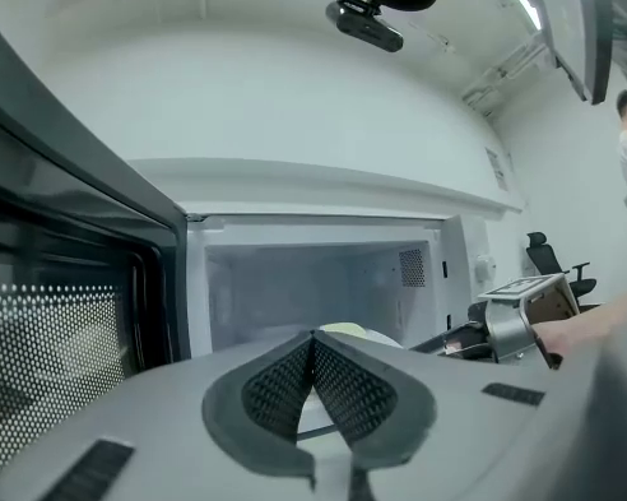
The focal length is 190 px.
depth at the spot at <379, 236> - 21.8 cm
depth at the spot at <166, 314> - 10.7 cm
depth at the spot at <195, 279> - 15.7 cm
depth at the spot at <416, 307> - 26.9 cm
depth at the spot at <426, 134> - 124.8 cm
